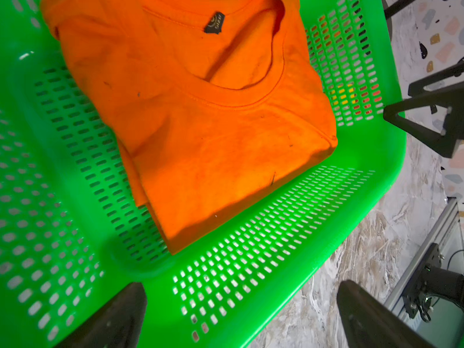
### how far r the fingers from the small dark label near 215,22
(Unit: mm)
206 mm

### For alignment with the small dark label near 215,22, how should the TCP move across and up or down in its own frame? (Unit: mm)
27 mm left; 128 mm up

